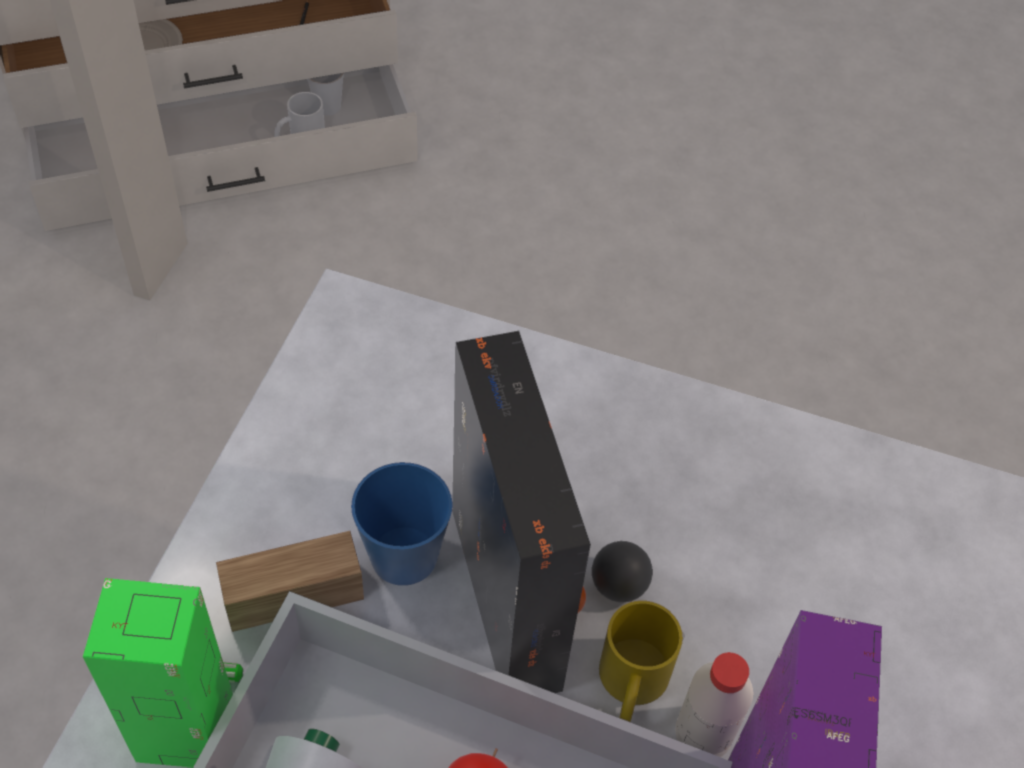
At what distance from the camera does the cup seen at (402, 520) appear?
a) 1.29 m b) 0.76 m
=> a
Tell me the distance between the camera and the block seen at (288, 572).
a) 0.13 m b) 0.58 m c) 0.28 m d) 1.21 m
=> d
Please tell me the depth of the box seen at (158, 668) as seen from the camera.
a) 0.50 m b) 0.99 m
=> b
